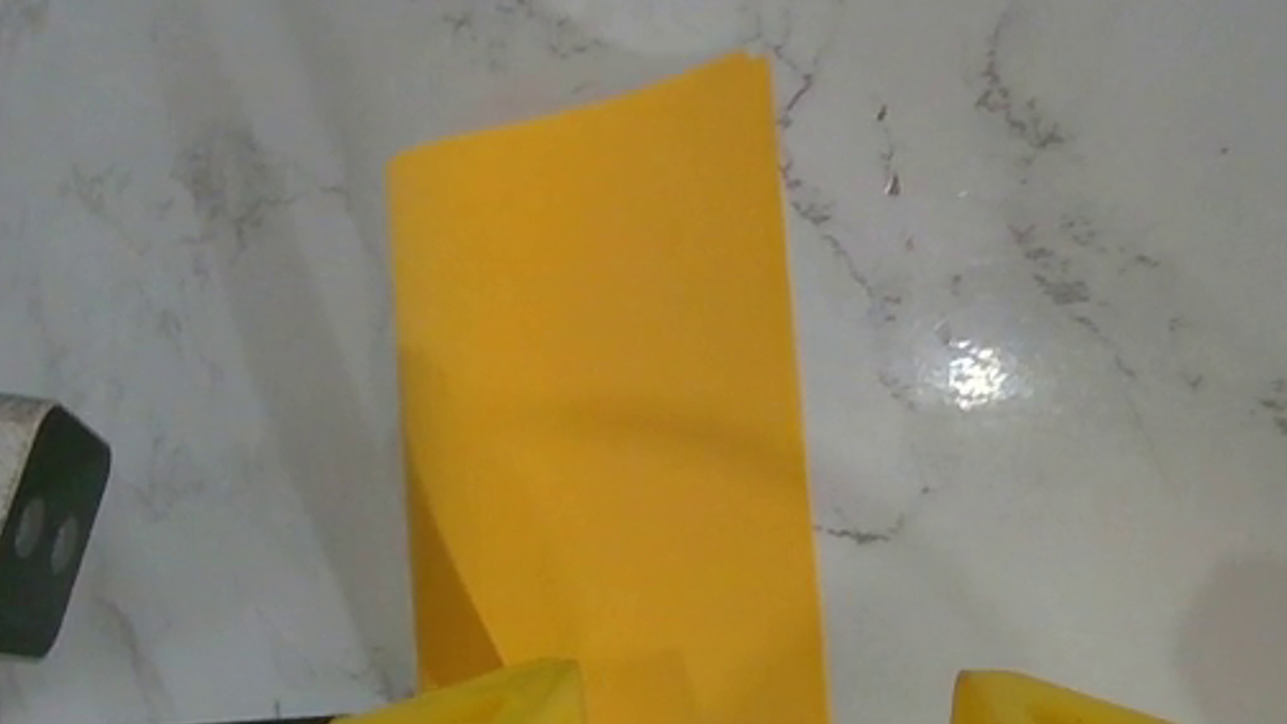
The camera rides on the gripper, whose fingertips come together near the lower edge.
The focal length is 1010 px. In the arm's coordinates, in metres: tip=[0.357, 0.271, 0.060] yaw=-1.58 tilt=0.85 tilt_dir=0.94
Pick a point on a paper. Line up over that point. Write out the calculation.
Paper: pixel (610, 474)
Going straight down, the gripper lands at: (1020, 621)
Gap right in the image ≈ -0.080 m
Gap up in the image ≈ 0.011 m
Image right, in the arm's axes = (cos(yaw), sin(yaw)) = (cos(-1.58), sin(-1.58)) = (-0.009, -1.000)
Image up, in the arm's axes = (-sin(yaw), cos(yaw)) = (1.000, -0.009)
Move = gap right × image right + gap up × image up = -0.080 × (-0.009, -1.000) + 0.011 × (1.000, -0.009) = (0.012, 0.080) m
New position = tip + move = (0.357, 0.271) + (0.012, 0.080) = (0.369, 0.351) m
Length of the move = √(0.012² + 0.080²) = 0.081 m
Already lined up (within 0.02 m)? 0.081 ≥ 0.02, so no
